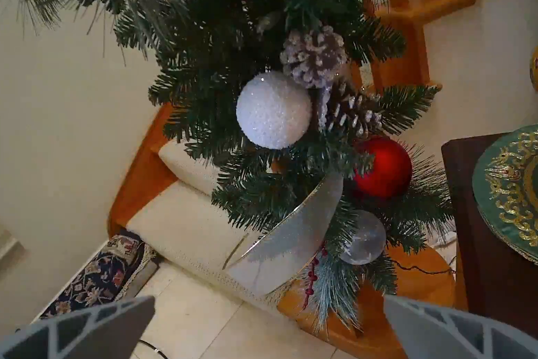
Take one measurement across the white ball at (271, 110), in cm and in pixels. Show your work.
Physical size ~ 6.6 cm
Edges: (241, 89), (304, 133)
Size in pixels = sqrt((304 - 241)**2 + (133 - 89)**2) = 77 px
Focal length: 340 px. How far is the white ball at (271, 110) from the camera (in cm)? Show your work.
Depth = focal length * physical size / size in pixels = 340 * 6.6 / 77 = 29.1 cm
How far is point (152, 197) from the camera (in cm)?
173.7
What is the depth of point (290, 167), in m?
0.400
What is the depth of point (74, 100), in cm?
136.9
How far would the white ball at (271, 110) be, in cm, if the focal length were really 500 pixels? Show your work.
Depth = focal length * physical size / size in pixels = 500 * 6.6 / 77 = 42.9 cm
